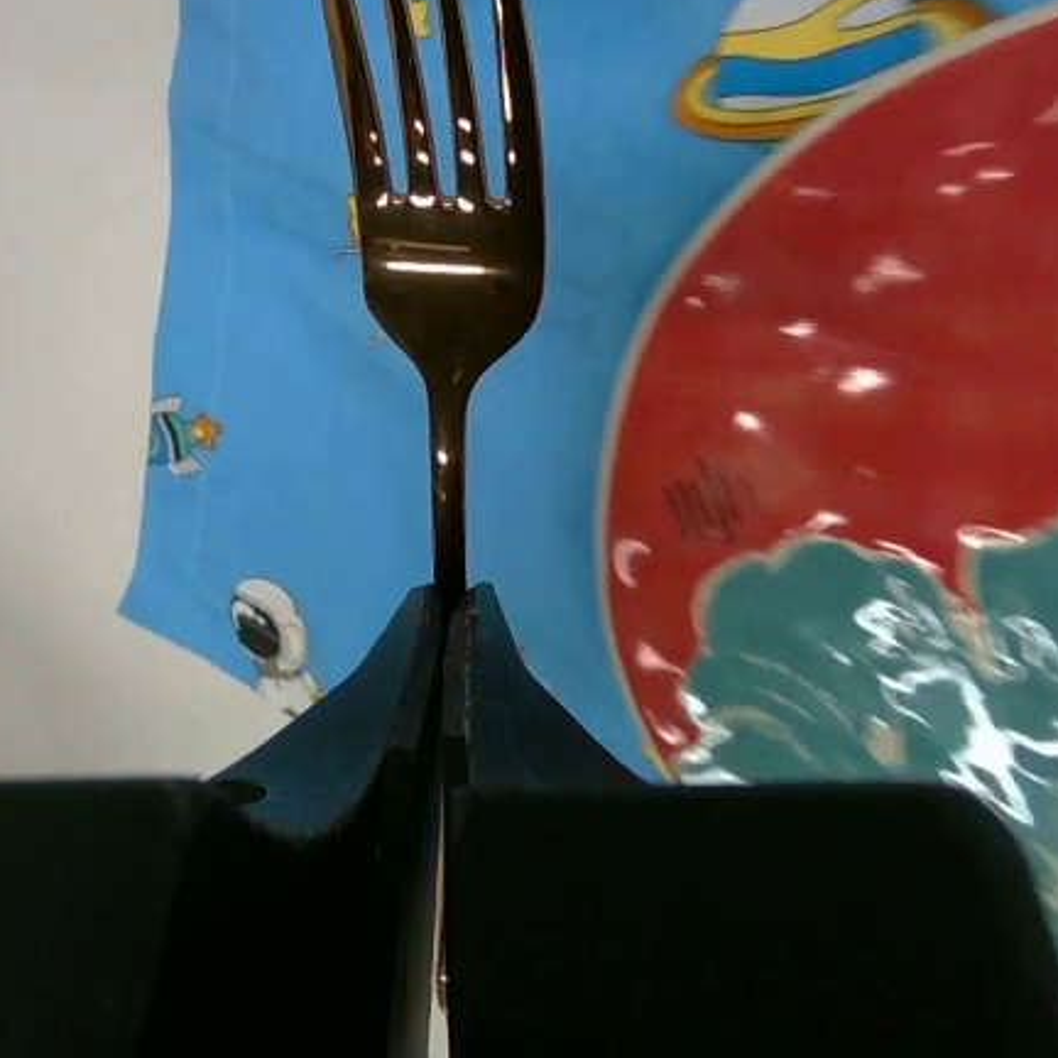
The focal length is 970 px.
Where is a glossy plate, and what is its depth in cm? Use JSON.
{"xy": [939, 451], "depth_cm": 19.6}
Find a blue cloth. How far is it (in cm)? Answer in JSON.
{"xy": [307, 500], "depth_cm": 30.3}
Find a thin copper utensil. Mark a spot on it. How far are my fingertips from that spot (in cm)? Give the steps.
Where the fingertips would meet: at (455, 603), depth ≈ 14.9 cm
Thin copper utensil: at (454, 255), depth ≈ 12.2 cm
Ahead = object depth − fingertip depth = 12.2 − 14.9 = -2.7 cm
Right of the fingertips ≈ 0.1 cm
Down from the fingertips ≈ -4.7 cm
Distance = √(ahead² + right² + down²) = √((-2.7)² + 0.1² + (-4.7)²) = 5.4 cm
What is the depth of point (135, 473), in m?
0.34
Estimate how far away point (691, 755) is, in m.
0.23
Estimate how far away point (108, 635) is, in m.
0.38
